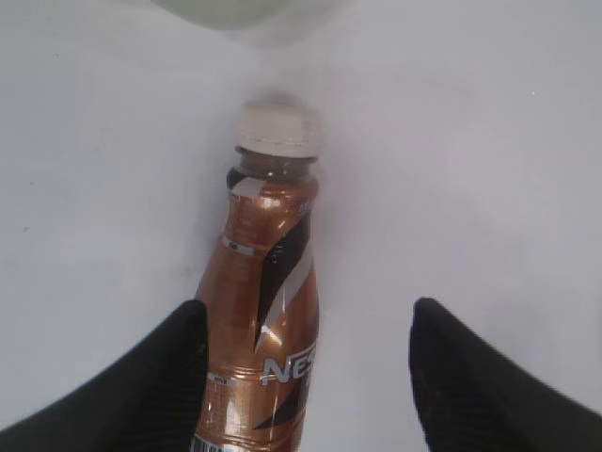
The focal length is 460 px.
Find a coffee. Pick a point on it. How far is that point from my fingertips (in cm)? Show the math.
Where the fingertips would meet: at (310, 332), depth: about 12.0 cm
Coffee: at (267, 310), depth: about 18.0 cm
Forward = object depth - fingertip depth = 18.0 - 12.0 = 6.0 cm
Right of the fingertips: about -1.5 cm
Down from the fingertips: about 0.7 cm
Straight-line distance = sqrt(forward^2 + right^2 + down^2) = sqrt(6.0^2 + (-1.5)^2 + 0.7^2) = 6.2 cm
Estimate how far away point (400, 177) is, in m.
0.22
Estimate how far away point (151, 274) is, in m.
0.23
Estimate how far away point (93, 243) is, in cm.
22.1
